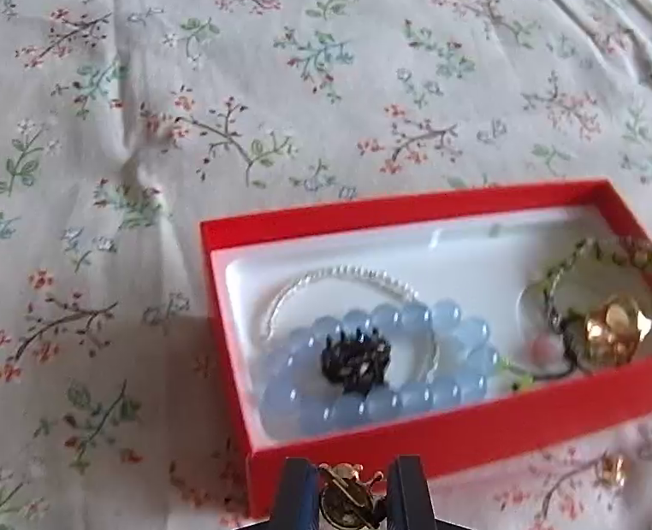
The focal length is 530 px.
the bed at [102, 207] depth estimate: 0.30 metres
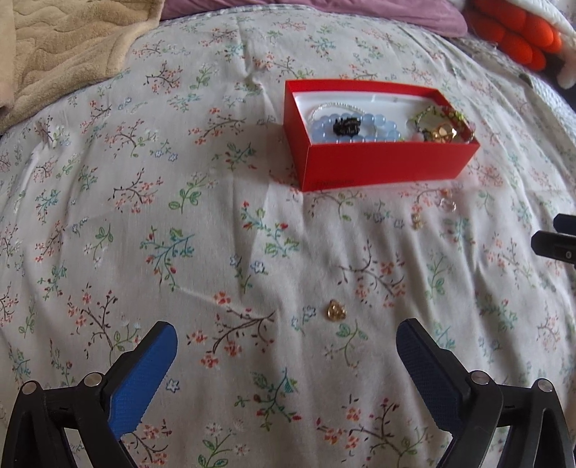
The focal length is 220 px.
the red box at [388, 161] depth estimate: 0.21 metres
